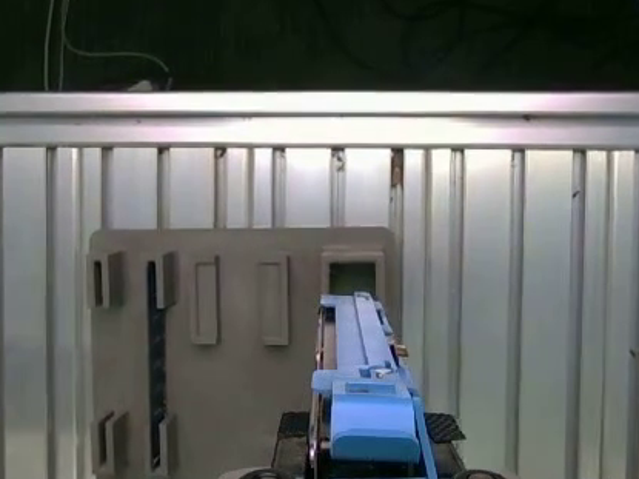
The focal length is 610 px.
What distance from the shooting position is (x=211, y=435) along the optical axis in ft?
1.38

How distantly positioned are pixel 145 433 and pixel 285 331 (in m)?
0.11

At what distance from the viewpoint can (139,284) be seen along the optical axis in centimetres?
41.3

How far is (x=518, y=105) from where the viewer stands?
0.40 meters

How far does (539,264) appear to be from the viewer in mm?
406

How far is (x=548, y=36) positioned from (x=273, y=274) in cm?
102.6

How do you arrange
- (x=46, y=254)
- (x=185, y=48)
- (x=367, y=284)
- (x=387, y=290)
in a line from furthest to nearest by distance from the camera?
(x=185, y=48), (x=46, y=254), (x=387, y=290), (x=367, y=284)

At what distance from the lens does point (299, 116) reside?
408 millimetres

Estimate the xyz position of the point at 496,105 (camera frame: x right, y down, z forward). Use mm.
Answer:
(117, -88, 396)

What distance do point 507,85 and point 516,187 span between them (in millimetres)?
887

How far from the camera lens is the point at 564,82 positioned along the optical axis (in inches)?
47.28

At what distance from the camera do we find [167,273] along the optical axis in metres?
0.40

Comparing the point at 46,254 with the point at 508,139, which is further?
the point at 46,254

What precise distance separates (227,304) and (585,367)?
0.24 m

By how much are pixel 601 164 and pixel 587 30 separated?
0.94m

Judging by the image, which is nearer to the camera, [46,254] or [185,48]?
[46,254]

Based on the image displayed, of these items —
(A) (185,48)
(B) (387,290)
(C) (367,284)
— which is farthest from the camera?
(A) (185,48)

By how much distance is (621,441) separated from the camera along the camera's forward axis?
41.0cm

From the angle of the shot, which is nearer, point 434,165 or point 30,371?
point 434,165

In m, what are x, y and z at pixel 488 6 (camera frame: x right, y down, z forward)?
(0.340, -0.467, 1.195)

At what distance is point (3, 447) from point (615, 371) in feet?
1.40

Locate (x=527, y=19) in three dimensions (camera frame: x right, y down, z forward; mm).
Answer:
(417, -441, 1192)

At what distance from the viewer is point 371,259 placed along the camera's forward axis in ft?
1.21
